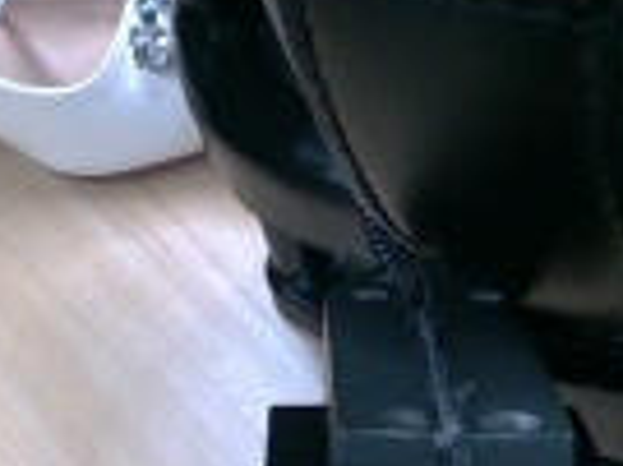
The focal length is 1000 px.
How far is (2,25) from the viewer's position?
337mm

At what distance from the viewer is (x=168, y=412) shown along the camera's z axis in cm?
26.9

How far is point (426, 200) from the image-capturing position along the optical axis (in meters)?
0.10

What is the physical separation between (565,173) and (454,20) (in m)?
0.02

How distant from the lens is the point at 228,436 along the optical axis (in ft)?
0.86

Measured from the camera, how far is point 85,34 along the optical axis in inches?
13.54

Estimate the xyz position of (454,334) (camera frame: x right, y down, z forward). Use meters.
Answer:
(0.014, 0.010, 0.094)

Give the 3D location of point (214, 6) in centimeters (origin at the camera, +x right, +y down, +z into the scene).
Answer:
(-1.8, -4.2, 19.3)

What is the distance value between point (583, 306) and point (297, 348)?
0.586ft

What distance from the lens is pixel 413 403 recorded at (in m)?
0.09

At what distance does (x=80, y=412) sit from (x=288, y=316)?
0.207 feet

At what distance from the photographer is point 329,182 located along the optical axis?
16.6cm

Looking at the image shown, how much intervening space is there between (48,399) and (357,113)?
0.624ft

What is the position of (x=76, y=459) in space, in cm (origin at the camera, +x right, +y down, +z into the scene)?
(-6.3, 6.1, 26.6)

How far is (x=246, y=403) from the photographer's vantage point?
0.872 ft

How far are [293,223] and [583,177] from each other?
0.08 m

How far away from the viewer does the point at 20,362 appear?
0.946ft

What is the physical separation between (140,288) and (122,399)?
0.119 ft
